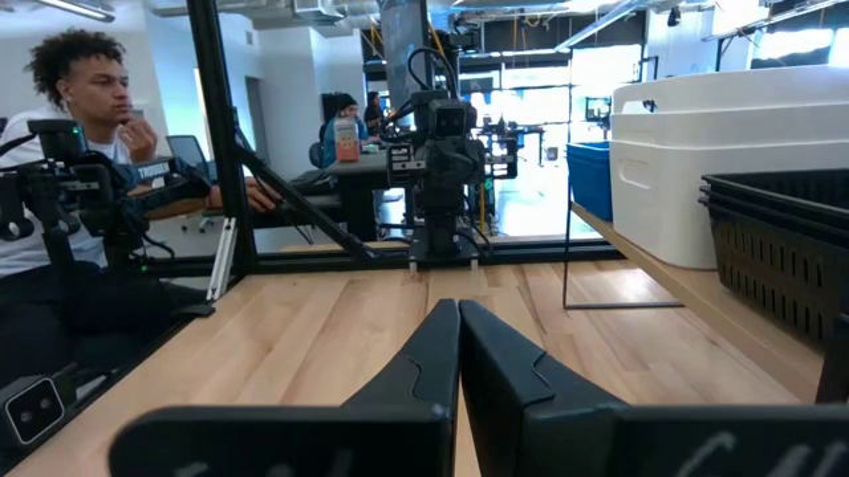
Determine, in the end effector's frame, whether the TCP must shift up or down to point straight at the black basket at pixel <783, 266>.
Down.
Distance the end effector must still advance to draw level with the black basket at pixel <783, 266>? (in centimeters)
Around 8.3 cm.
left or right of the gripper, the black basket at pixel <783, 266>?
Right.
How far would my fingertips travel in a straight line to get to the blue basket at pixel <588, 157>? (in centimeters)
Around 38.7 cm.
